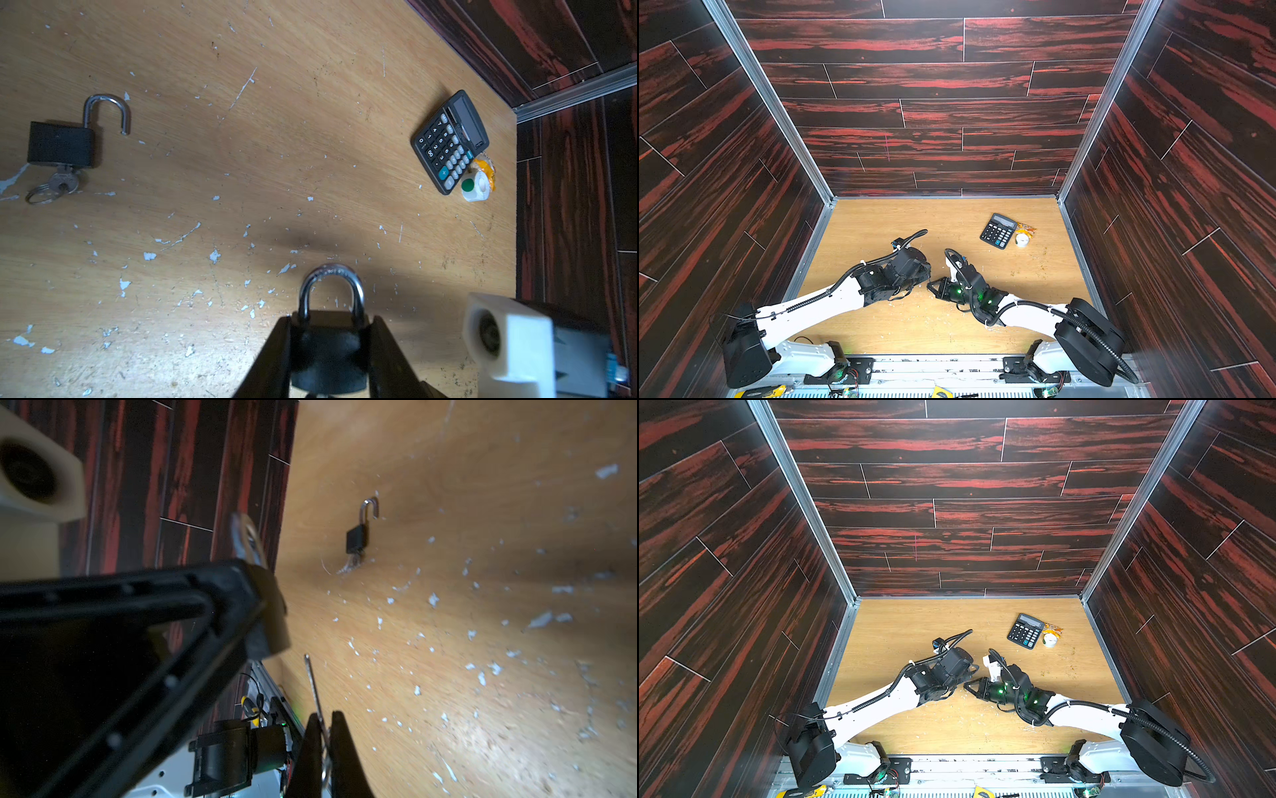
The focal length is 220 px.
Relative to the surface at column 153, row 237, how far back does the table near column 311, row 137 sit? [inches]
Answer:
about 3.5 inches
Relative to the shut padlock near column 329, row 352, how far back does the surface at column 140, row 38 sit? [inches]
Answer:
about 5.0 inches
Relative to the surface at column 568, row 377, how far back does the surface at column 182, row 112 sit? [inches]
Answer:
about 4.7 inches
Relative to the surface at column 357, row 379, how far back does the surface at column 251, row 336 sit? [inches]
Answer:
about 5.7 inches
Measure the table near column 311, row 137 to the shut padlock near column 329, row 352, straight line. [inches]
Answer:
about 9.5 inches
